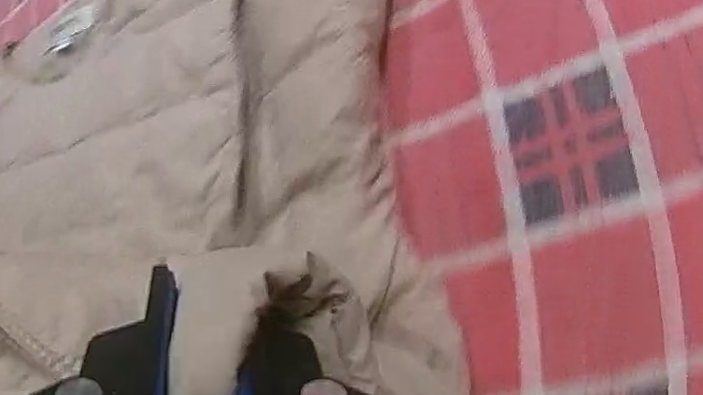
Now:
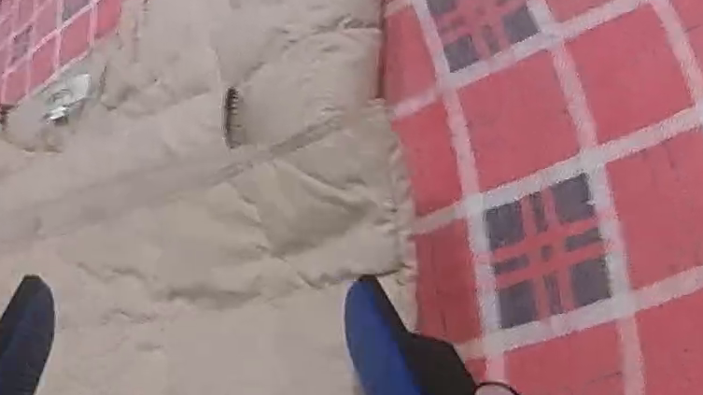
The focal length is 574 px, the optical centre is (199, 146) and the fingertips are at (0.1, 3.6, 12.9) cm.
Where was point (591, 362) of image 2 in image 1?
[621, 258]
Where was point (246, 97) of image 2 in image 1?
out of view
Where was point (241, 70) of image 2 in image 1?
out of view
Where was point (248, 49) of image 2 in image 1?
out of view
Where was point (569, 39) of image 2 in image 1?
out of view
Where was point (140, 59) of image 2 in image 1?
out of view
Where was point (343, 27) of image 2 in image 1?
out of view
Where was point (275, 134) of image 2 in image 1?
[283, 34]
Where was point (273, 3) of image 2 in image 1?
out of view
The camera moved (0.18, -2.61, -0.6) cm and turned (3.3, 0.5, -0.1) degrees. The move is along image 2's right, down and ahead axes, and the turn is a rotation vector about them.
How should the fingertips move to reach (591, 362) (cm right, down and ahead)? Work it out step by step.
In image 1: (621, 258)
Lens distortion: too large to triangulate
Depth ≈ 13.7 cm
Right of the camera ≈ 12.1 cm
Down from the camera ≈ 6.7 cm
Offset = (right, down, depth) − fingertips = (12.1, 6.7, 13.7) − (0.1, 3.6, 12.9) = (12.0, 3.1, 0.8) cm
Between the fingers? no
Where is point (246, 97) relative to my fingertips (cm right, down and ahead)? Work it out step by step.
In image 1: out of view, so can't triangulate
Depth ≈ 24.3 cm
Right of the camera = (x − centre x) × depth / focal length = (246 − 199) × 24.3 / 574 = 2.0 cm
Down from the camera = (y − centre y) × depth / focal length = (97 − 146) × 24.3 / 574 = -2.1 cm
Offset = (right, down, depth) − fingertips = (2.0, -2.1, 24.3) − (0.1, 3.6, 12.9) = (1.9, -5.7, 11.4) cm
Between the fingers? no
